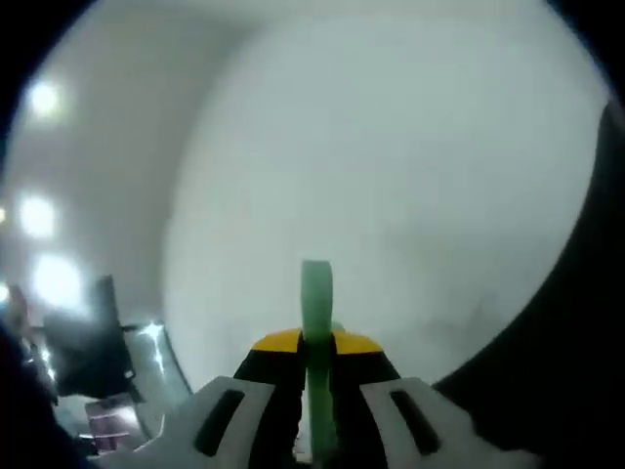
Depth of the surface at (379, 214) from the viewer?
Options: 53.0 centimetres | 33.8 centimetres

33.8 centimetres

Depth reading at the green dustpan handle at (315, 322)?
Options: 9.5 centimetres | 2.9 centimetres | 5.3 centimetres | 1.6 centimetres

9.5 centimetres

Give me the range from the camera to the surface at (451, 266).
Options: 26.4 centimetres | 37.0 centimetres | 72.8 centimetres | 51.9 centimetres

26.4 centimetres

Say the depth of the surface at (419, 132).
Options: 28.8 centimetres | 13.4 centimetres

28.8 centimetres

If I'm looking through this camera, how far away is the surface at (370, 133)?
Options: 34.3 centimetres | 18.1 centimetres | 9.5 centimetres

34.3 centimetres

